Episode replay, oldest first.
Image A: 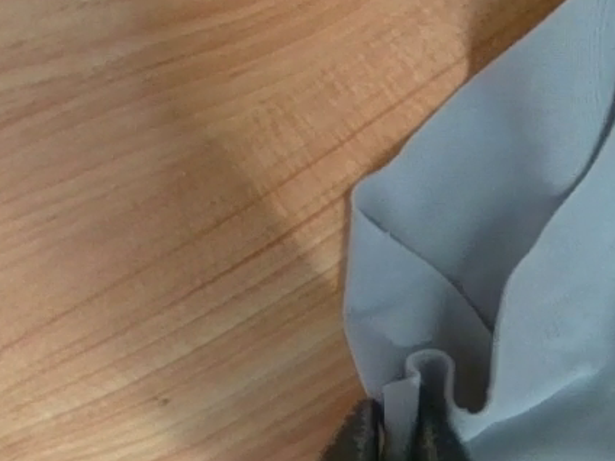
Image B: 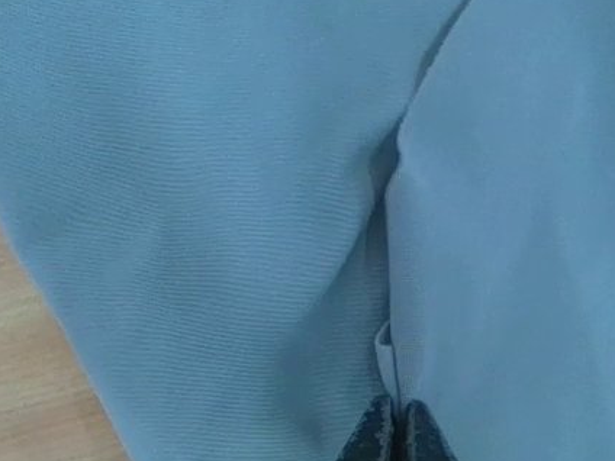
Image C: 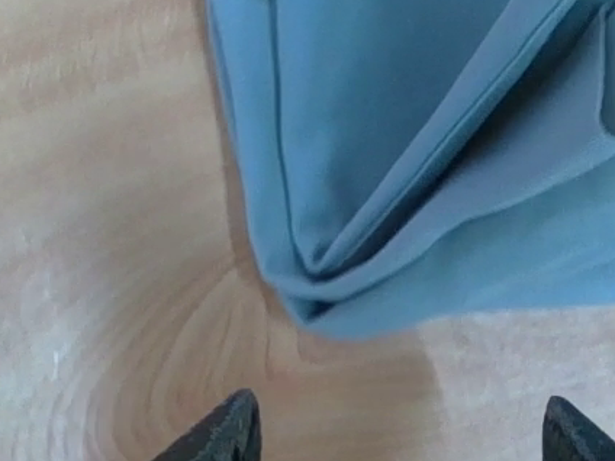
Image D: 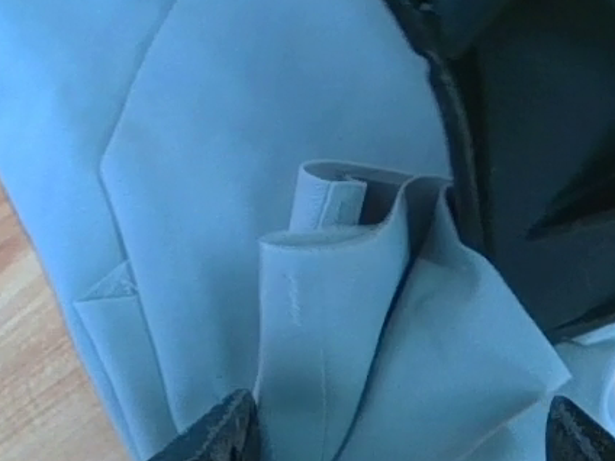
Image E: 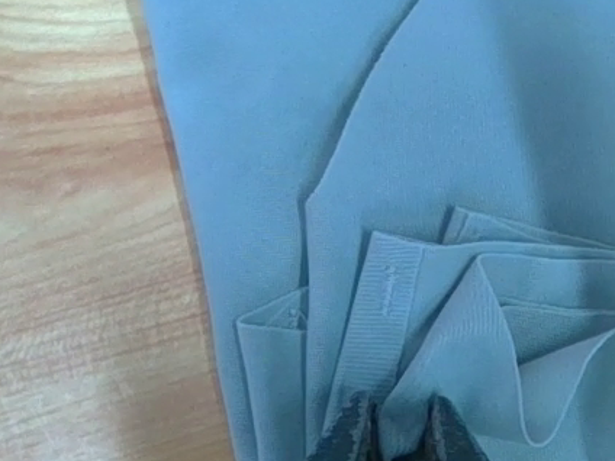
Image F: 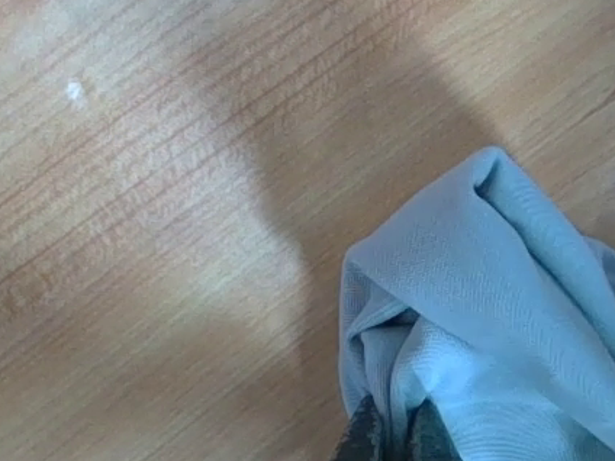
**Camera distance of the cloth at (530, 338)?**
0.137 meters.

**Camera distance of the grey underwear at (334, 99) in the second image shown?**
0.141 meters.

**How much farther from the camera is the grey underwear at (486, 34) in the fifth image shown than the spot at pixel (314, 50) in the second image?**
0.021 meters.

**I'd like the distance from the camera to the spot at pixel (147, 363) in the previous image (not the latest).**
0.154 meters.

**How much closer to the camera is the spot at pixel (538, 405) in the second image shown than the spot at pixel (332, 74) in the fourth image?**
0.027 meters.

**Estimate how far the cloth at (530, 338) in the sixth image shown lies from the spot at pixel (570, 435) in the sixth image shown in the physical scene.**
0.023 meters.

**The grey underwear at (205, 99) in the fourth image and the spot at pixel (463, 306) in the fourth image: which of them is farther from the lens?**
The grey underwear at (205, 99) in the fourth image.

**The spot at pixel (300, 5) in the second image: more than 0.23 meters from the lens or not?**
Nope.

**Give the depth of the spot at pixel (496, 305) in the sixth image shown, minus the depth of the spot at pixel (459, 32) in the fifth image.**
-0.023 meters.

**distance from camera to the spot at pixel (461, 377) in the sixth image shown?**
0.139 meters.

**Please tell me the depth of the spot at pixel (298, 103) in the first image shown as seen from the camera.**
0.133 meters.

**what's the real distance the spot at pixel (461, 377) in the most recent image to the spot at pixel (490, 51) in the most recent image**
0.050 meters.

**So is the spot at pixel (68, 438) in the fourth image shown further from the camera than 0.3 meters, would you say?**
Nope.

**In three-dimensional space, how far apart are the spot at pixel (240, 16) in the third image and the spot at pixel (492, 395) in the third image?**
0.085 meters.

